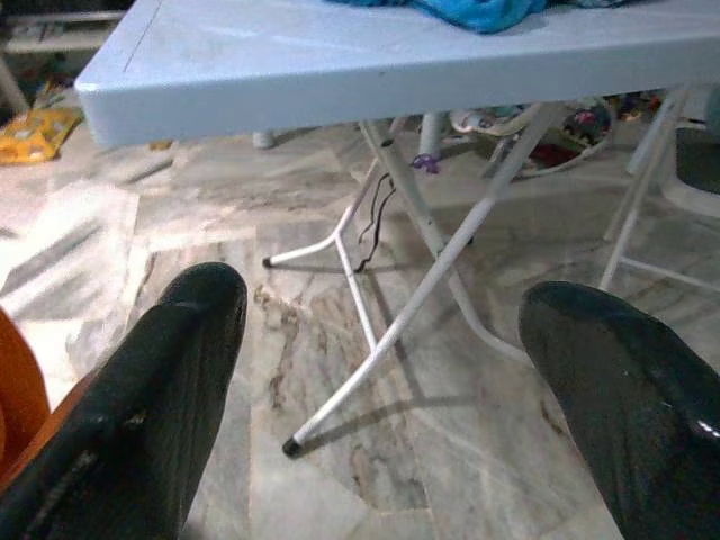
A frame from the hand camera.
Input: How far back from the lens is pixel (99, 329), in centimeters? Tell me briefly.
Output: That's 109.4 centimetres.
Input: Is pixel (520, 522) further away from the camera than pixel (147, 360)? Answer yes or no.
Output: Yes.
Input: distance pixel (520, 522) and pixel (533, 314)
Use centimeters. Tell me briefly.
Output: ~82.9 centimetres
Input: Tell me the distance between pixel (318, 316) and pixel (99, 329). Use centimeters. Tell me briefly.
Output: Around 53.0 centimetres.
Input: Depth of pixel (262, 311) from the viewer, in centimeters? Tell me briefly.
Output: It's about 113.2 centimetres away.
